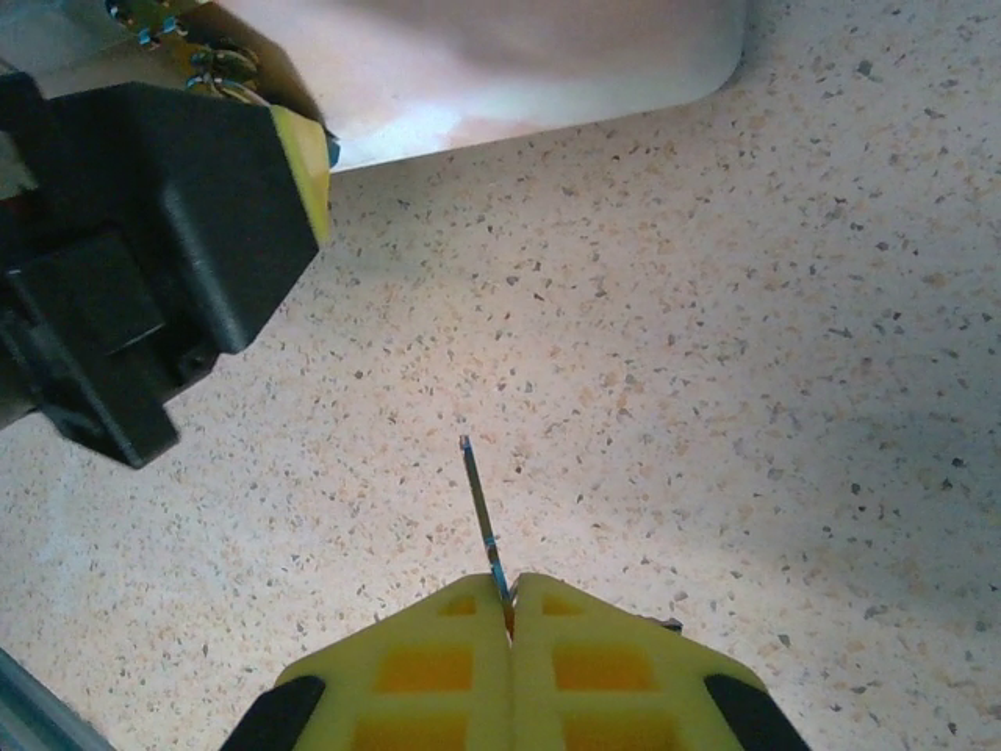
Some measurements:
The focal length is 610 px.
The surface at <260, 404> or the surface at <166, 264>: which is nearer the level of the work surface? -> It's the surface at <260, 404>.
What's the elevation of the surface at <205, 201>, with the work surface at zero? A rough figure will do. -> It's 93 mm up.
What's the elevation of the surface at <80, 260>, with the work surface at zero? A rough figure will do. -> Its height is 120 mm.
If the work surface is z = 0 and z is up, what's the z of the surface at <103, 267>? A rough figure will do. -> It's 117 mm up.
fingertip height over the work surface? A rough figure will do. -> The tips are 84 mm up.
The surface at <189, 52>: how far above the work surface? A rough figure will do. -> It's 86 mm up.
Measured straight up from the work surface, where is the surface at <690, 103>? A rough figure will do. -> Its height is 0 mm.
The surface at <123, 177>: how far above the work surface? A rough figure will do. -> It's 108 mm up.
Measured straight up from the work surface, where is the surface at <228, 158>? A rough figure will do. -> It's 89 mm up.
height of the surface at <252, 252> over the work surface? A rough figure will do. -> It's 79 mm up.
